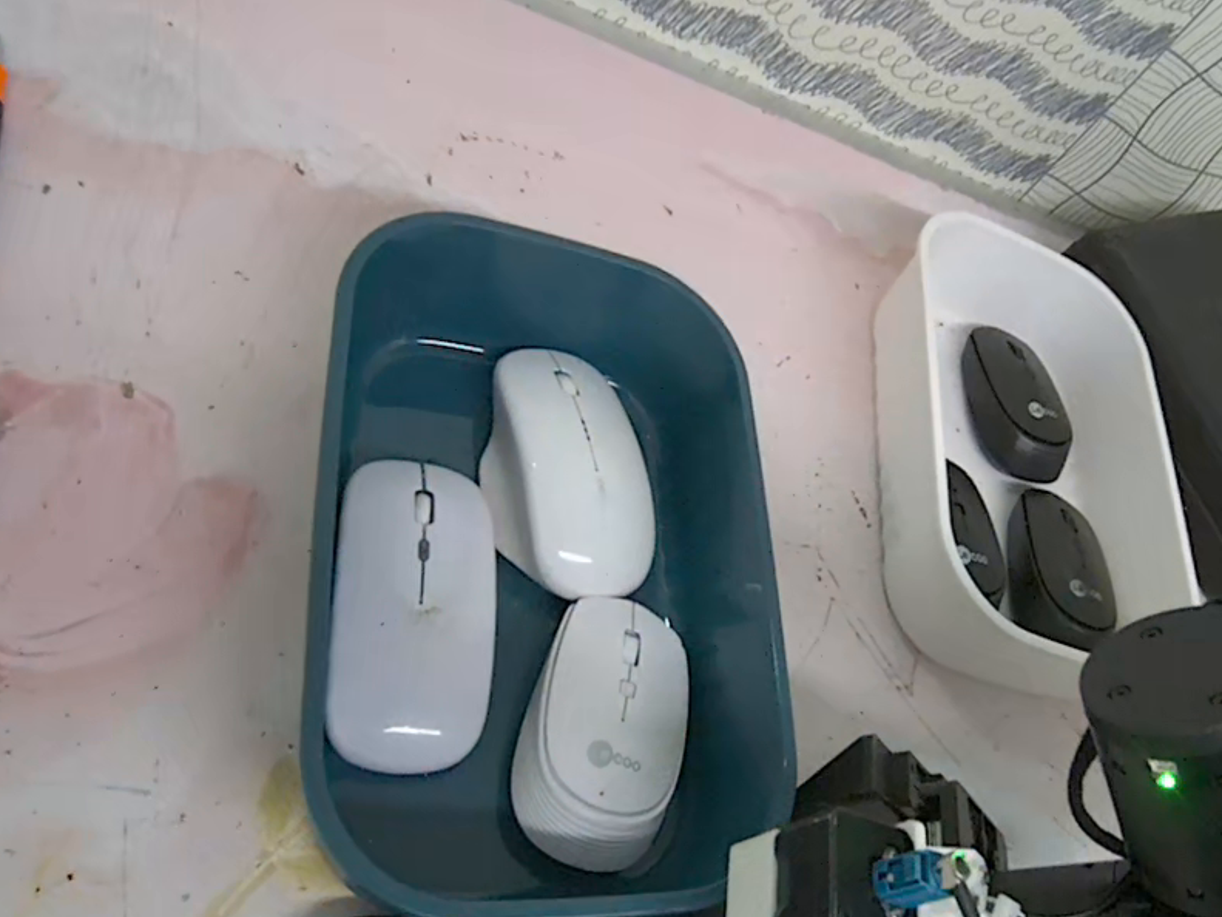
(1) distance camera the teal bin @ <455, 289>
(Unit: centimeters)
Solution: 42.3
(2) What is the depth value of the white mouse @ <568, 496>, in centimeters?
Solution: 41.2
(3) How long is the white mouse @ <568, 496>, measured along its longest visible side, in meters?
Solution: 0.101
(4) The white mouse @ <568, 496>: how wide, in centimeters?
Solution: 6.7
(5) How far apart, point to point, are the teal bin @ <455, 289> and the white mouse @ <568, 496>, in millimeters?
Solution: 93
